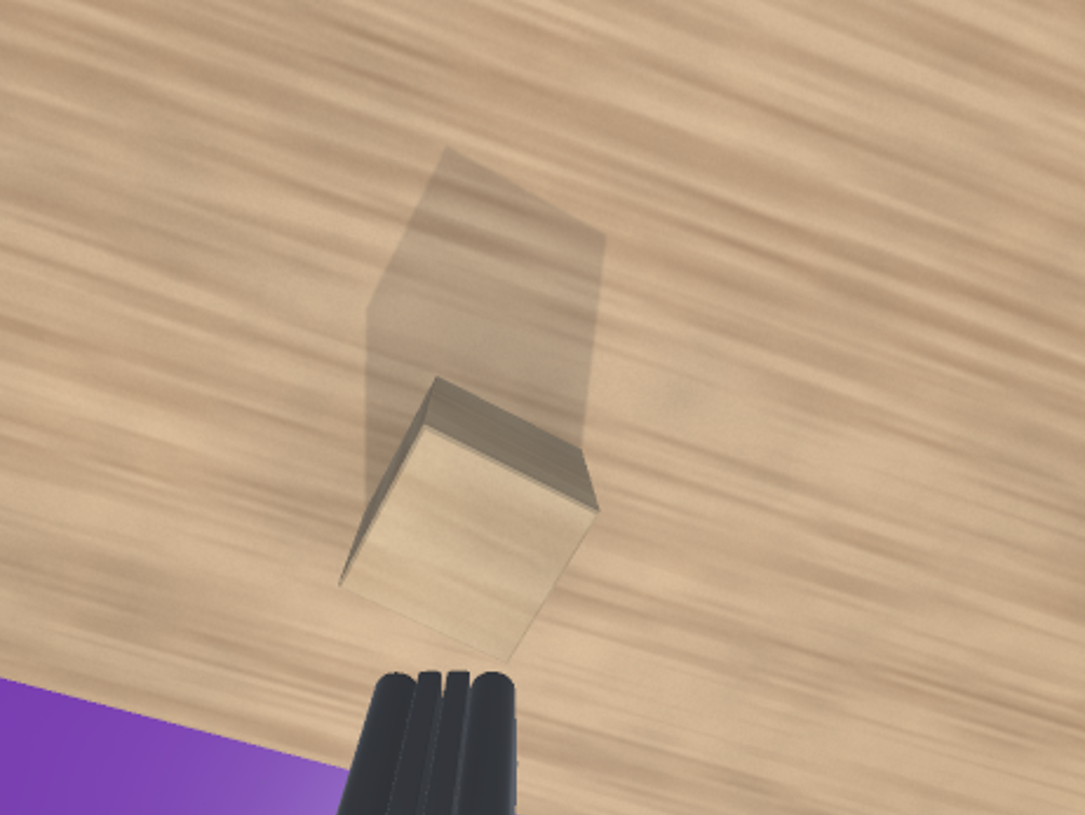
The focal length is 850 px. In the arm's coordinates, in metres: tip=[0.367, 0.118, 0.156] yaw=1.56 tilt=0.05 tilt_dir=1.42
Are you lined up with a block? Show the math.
Block: at (473, 522)
Where the gripper would land: (474, 392)
Error right in the picture ≈ -0.001 m
Error up in the picture ≈ -0.017 m
Picture right, in the arm's axes = (cos(yaw), sin(yaw)) = (cos(1.56), sin(1.56)) = (0.011, 1.000)
Picture up, in the arm's axes = (-sin(yaw), cos(yaw)) = (-1.000, 0.011)
Move = error right * picture right + error up * picture up = -0.001 * (0.011, 1.000) + (-0.017) * (-1.000, 0.011) = (0.017, -0.001) m
Target = tip + move = (0.367, 0.118) + (0.017, -0.001) = (0.384, 0.117) m
Distance to move = sqrt(0.017^2 + (-0.001)^2) = 0.017 m
Lined up (within 0.02 m)? 0.017 < 0.02, so yes
